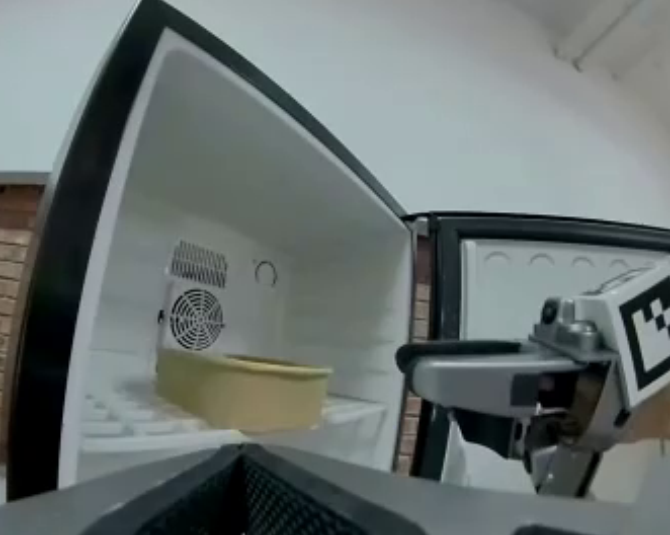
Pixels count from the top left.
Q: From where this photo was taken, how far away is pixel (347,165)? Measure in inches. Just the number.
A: 11.6
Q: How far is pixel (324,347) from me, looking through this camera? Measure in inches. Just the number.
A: 18.0
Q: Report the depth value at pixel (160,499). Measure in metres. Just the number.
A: 0.059
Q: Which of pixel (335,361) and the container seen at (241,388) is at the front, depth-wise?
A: container seen at (241,388)
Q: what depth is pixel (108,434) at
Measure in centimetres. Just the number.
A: 11.5
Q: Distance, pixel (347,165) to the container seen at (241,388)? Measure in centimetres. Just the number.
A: 22.2
